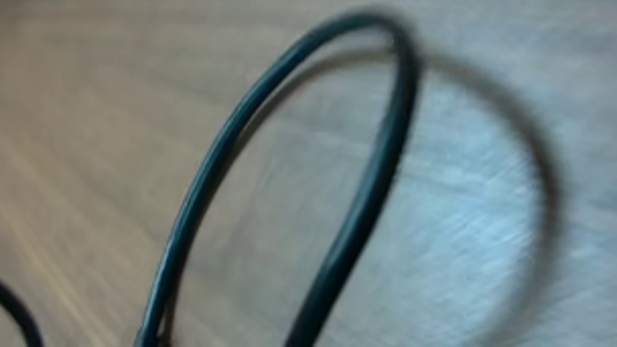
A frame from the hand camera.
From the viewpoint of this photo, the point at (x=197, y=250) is 207 millimeters away.
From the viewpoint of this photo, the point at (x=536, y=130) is 142 millimeters away.
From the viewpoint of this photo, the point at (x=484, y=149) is 149 millimeters away.
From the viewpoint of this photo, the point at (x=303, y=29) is 210 millimeters away.
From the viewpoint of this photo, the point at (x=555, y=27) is 148 millimeters away.
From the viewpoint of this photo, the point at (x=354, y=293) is 160 millimeters away.
